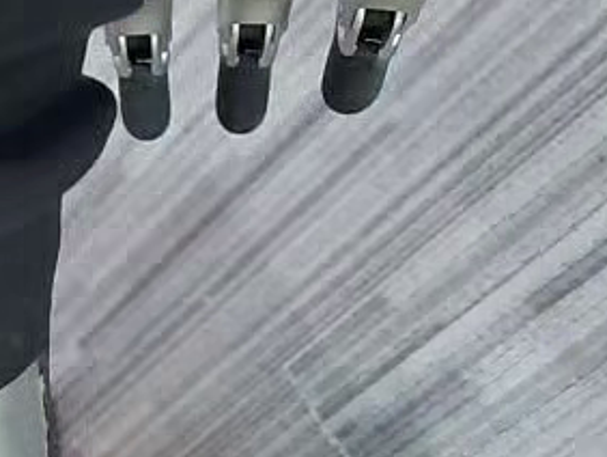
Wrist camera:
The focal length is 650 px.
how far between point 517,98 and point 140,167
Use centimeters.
Approximately 40.2 centimeters.
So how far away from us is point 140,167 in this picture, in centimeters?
Roughly 77.6 centimeters from the viewpoint.
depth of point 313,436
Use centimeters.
Its depth is about 62.0 centimeters.
